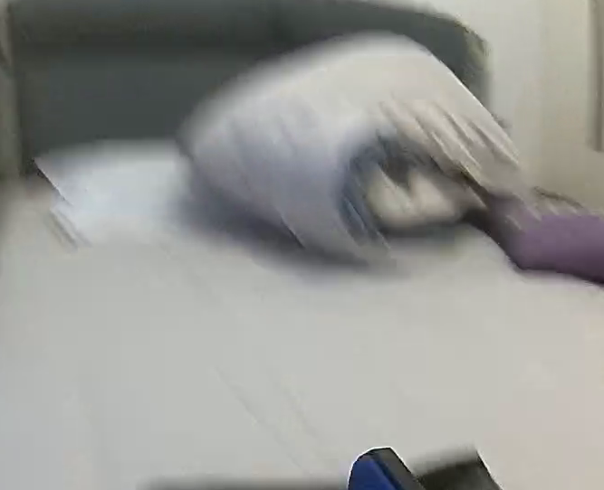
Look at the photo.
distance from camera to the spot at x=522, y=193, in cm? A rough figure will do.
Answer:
144 centimeters.
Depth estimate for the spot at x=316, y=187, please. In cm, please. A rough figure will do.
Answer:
107 centimeters.
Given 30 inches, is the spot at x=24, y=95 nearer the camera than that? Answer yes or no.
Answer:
No.
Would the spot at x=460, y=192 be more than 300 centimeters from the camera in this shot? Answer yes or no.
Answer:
No.
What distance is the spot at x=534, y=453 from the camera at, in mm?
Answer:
521 millimeters.
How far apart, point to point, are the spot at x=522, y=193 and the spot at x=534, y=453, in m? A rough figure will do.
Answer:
1.04 meters.
